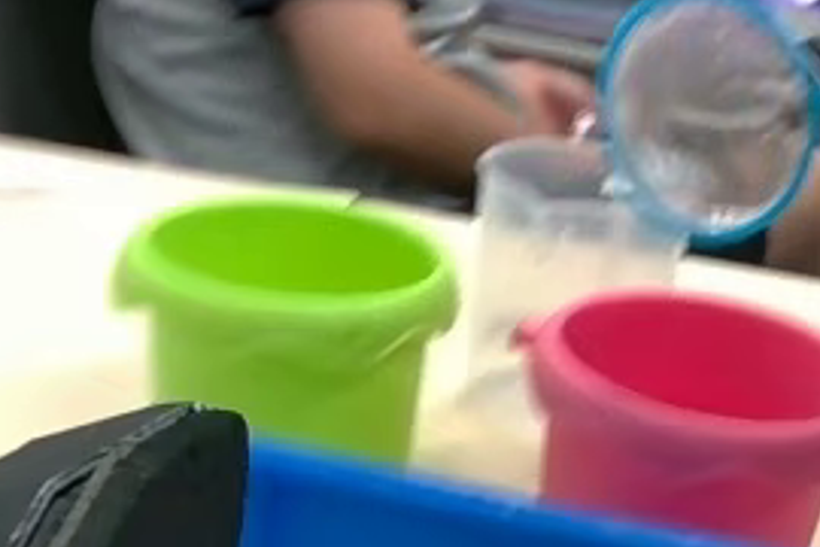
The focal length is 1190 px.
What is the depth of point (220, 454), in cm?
8.5
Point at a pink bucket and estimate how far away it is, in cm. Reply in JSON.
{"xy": [663, 423], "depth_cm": 35.3}
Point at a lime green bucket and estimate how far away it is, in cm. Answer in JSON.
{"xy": [299, 314], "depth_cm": 38.7}
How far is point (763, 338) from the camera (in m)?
0.428
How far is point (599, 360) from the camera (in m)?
0.426
